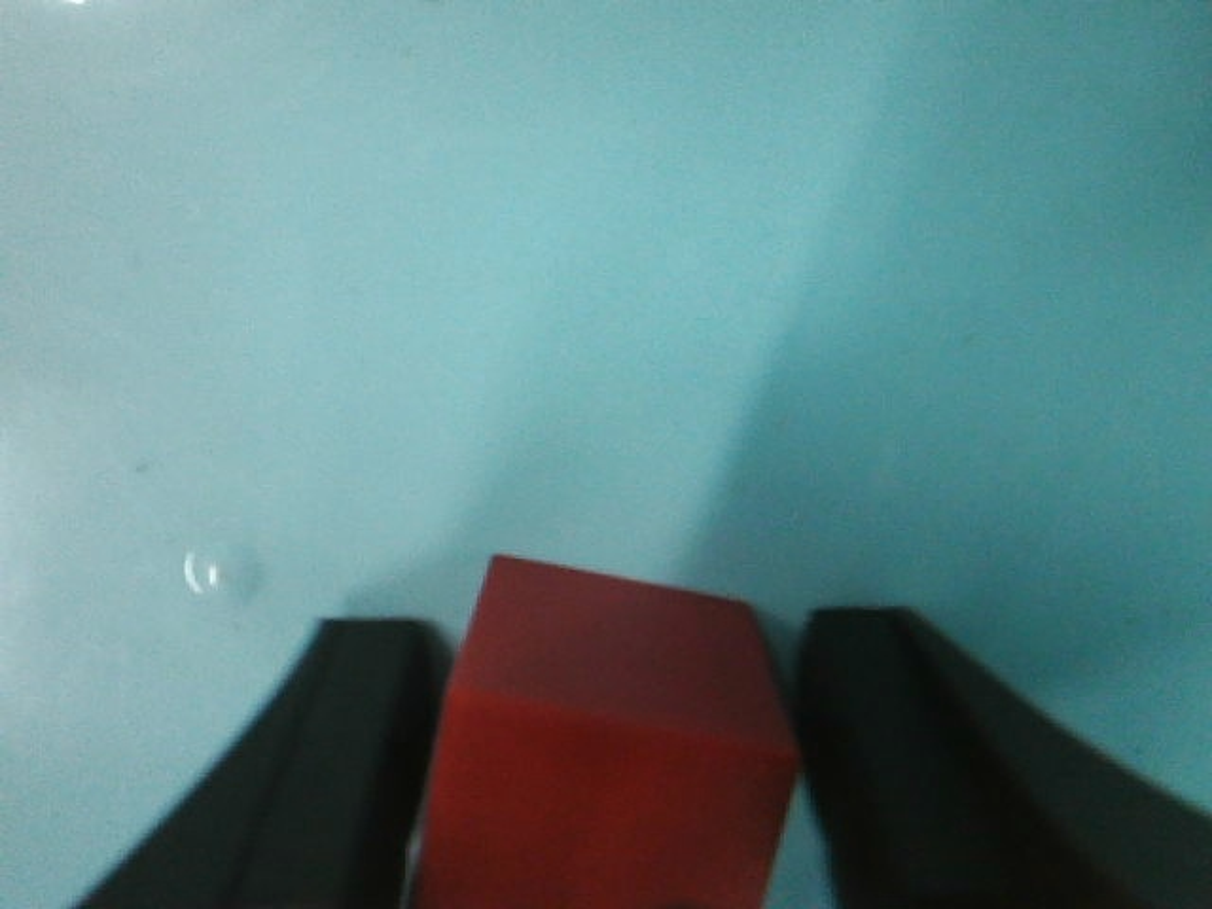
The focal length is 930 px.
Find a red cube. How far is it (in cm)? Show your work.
Pixel: (616, 762)
Opposite edges: (440, 728), (790, 790)
Span in the image = √((790 − 440)² + (790 − 728)²) = 355 px
Real span ≈ 3.5 cm
Depth = focal length × real span ÷ span in the image = 930 × 3.5 ÷ 355 = 9.2 cm
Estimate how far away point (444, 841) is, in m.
0.093
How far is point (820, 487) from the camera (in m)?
0.118
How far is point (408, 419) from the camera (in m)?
0.117
